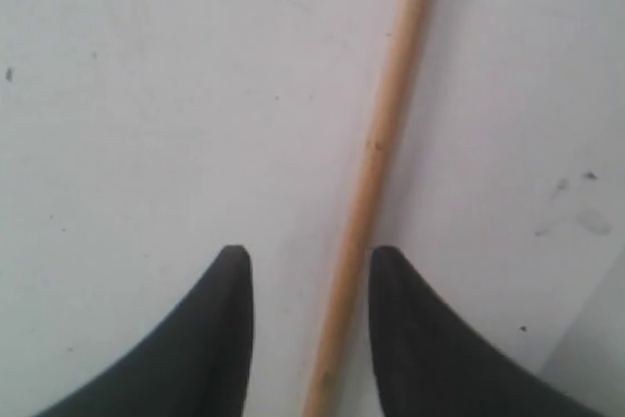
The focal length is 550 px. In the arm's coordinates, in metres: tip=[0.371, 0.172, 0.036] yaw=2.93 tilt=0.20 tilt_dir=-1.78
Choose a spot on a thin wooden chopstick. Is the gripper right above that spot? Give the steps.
Thin wooden chopstick: pixel (384, 116)
Spot straight below the gripper: (306, 264)
Gap right in the picture ≈ 0.021 m
Gap up in the picture ≈ 0.041 m
Picture right, in the arm's axes = (cos(yaw), sin(yaw)) = (cos(2.93), sin(2.93)) = (-0.978, 0.210)
Picture up, in the arm's axes = (-sin(yaw), cos(yaw)) = (-0.210, -0.978)
Move = gap right · picture right + gap up · picture up = 0.021 · (-0.978, 0.210) + 0.041 · (-0.210, -0.978) = (-0.029, -0.036) m
Goal = tip + move = (0.371, 0.172) + (-0.029, -0.036) = (0.342, 0.136) m
Distance to move = √((-0.029)² + (-0.036)²) = 0.046 m
Lined up (within 0.02 m)? 0.046 ≥ 0.02, so no
